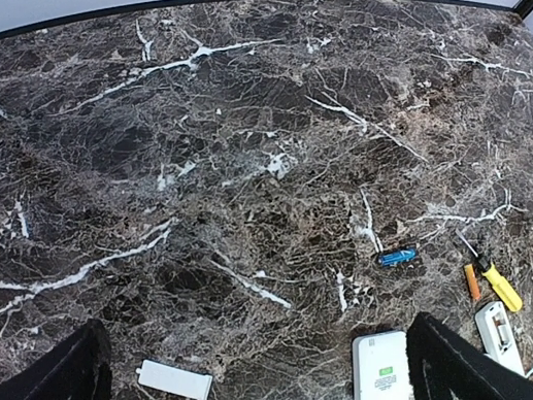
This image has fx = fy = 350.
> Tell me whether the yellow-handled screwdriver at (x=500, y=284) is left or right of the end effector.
right
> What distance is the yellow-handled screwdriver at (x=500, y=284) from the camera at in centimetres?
33
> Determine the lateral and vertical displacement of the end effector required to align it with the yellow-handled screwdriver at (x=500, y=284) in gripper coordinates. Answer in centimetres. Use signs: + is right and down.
(29, 19)
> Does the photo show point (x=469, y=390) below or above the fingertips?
below
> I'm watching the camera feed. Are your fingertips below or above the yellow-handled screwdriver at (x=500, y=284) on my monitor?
below
